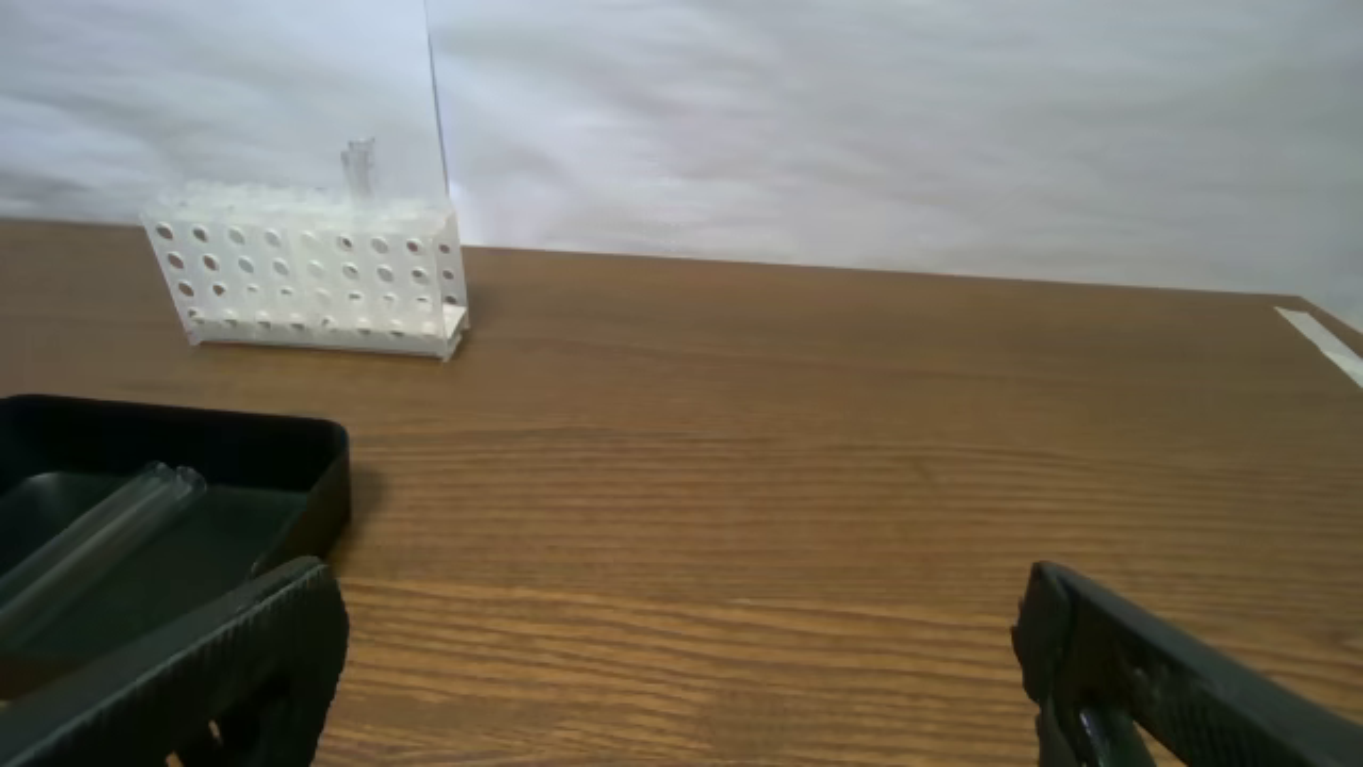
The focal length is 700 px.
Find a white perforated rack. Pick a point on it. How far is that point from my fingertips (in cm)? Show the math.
Where the fingertips would meet: pixel (679, 604), depth ≈ 9.9 cm
White perforated rack: pixel (301, 267), depth ≈ 43.9 cm
Ahead = object depth − fingertip depth = 43.9 − 9.9 = 34.0 cm
Right of the fingertips ≈ -23.8 cm
Down from the fingertips ≈ -10.8 cm
Distance = √(ahead² + right² + down²) = √(34.0² + (-23.8)² + (-10.8)²) = 42.9 cm
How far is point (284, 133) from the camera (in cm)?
57.3
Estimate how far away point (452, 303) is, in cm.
48.0
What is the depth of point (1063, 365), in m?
0.50
